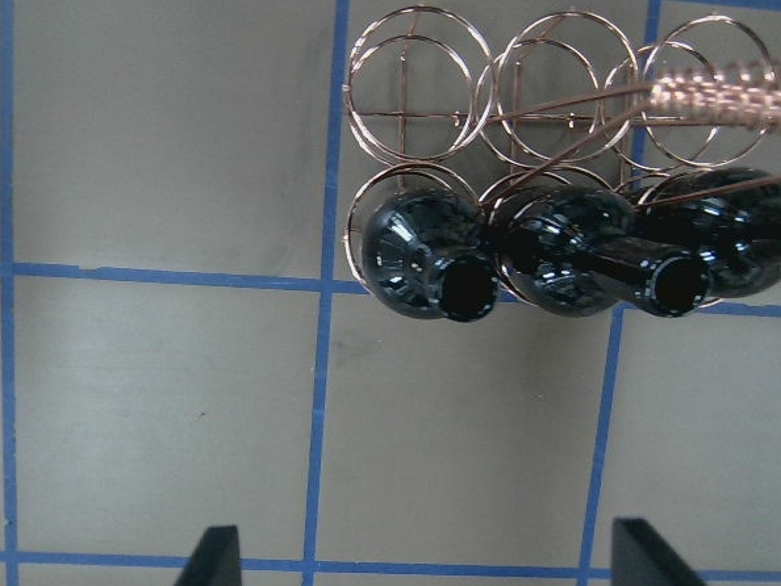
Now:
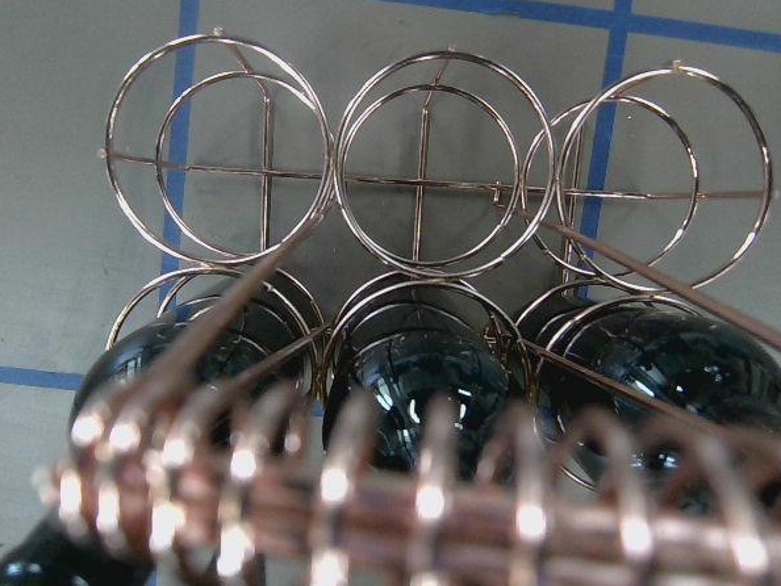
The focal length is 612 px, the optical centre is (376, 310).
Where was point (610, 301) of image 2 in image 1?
[677, 173]
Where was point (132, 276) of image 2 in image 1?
[302, 198]
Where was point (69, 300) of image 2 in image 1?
[255, 219]
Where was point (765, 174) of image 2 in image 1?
hidden
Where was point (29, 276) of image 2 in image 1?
[224, 202]
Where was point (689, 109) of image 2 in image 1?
[708, 54]
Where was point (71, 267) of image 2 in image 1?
[257, 193]
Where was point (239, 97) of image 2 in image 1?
[381, 59]
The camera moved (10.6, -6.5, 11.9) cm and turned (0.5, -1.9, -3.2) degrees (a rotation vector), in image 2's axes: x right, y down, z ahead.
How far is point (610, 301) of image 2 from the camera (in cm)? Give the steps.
Match in image 1: (677, 173)
Lens distortion: small
Corrected for the turn = (677, 173) rotated by (-0.5, 1.9, 3.2) degrees = (709, 194)
Shift in y = 194 - 301 = -107 px
Pixels from centre = 194 - 310 = -116 px
Depth = (focal length · move down - pixels from centre · move ahead) / shift = (612 · (-6.5) - (-116) · 11.9) / (-107) = (-3978 - (-1380.4)) / (-107) = -2597.6 / (-107) = 24.3 cm
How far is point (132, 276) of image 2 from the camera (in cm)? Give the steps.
Match in image 1: (302, 198)
Lens distortion: small
Corrected for the turn = (302, 198) rotated by (-0.5, 1.9, 3.2) degrees = (329, 200)
Shift in x = 329 - 132 = 197 px
Pixels from centre = 329 - 376 = -47 px
Depth = (focal length · move right - pixels from centre · move ahead) / shift = (612 · 10.6 - (-47) · 11.9) / 197 = (6487.2 - (-559.3)) / 197 = 7046.5 / 197 = 35.8 cm
